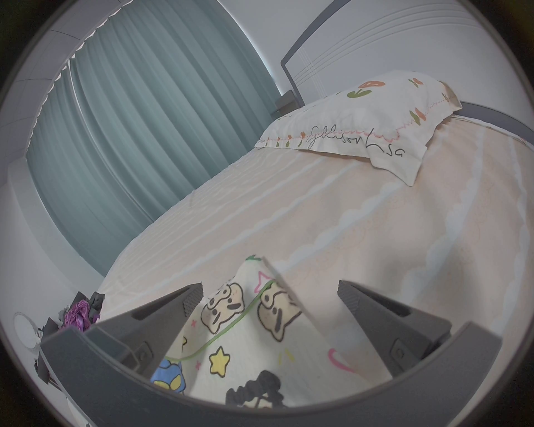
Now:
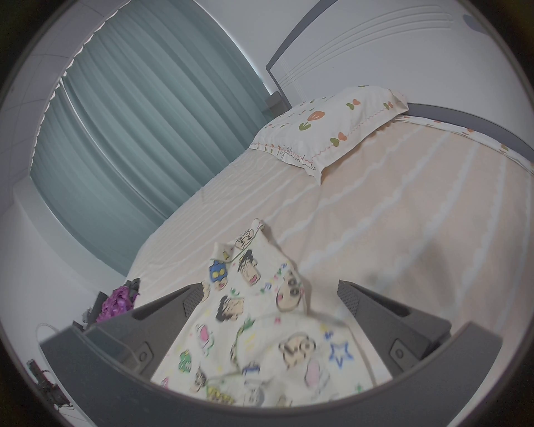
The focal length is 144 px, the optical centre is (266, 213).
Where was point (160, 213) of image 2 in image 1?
[146, 214]
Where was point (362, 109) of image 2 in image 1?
[427, 91]
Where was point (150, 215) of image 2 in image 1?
[136, 215]
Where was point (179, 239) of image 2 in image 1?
[150, 254]
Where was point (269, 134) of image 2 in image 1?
[284, 124]
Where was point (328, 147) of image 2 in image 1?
[411, 122]
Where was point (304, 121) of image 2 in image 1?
[353, 90]
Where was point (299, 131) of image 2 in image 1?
[350, 99]
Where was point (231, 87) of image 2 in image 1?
[240, 84]
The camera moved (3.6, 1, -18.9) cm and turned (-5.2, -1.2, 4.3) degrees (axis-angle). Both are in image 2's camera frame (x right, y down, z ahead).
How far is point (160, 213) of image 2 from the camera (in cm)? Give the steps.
In image 1: (146, 214)
Lens distortion: too large to triangulate
Estimated depth ≈ 139.6 cm
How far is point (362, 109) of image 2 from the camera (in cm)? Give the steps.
In image 1: (427, 91)
Lens distortion: too large to triangulate
Estimated depth ≈ 27.5 cm
